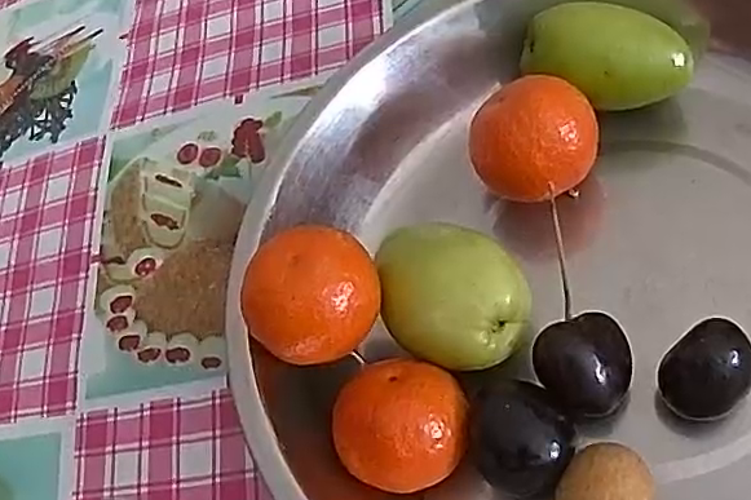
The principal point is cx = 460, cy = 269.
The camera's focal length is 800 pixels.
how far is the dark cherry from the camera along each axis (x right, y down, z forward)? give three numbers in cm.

(1.6, 3.7, 19.7)

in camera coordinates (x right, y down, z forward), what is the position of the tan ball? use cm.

(3.6, 5.0, 19.2)

